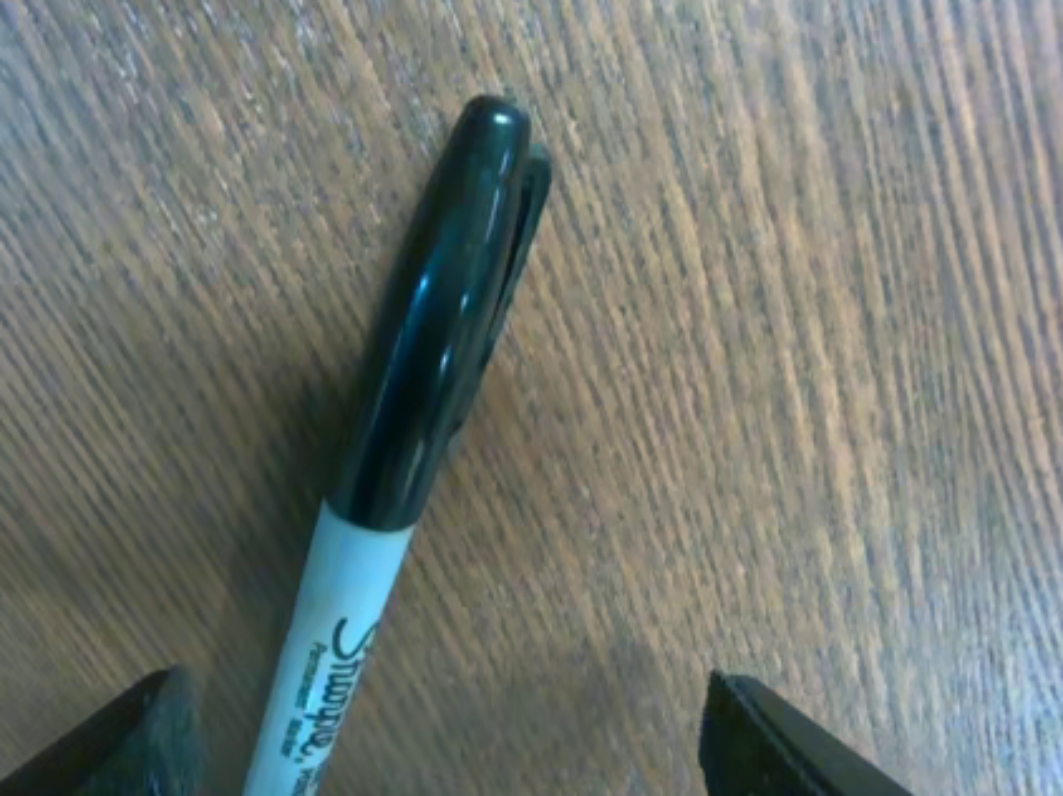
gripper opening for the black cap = 14 mm
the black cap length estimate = 52 mm
